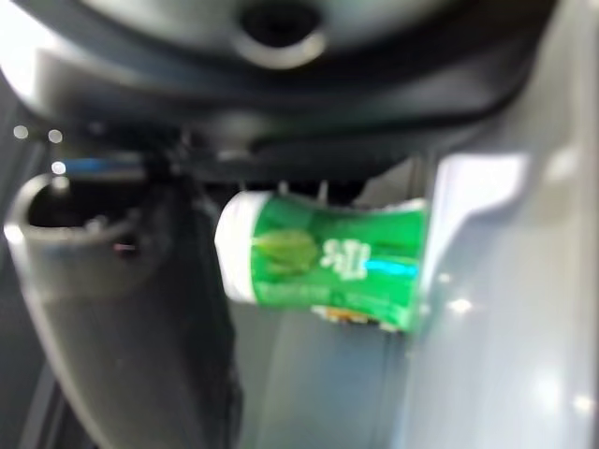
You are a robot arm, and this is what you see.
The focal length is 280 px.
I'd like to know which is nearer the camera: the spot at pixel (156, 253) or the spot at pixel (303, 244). The spot at pixel (156, 253)
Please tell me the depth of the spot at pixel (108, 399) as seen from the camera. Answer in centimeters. 6 centimeters
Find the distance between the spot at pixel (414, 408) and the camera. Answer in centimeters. 8 centimeters
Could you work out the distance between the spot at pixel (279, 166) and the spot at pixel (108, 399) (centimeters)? 7 centimeters
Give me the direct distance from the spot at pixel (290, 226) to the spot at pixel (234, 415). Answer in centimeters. 6 centimeters
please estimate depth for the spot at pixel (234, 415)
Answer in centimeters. 8 centimeters
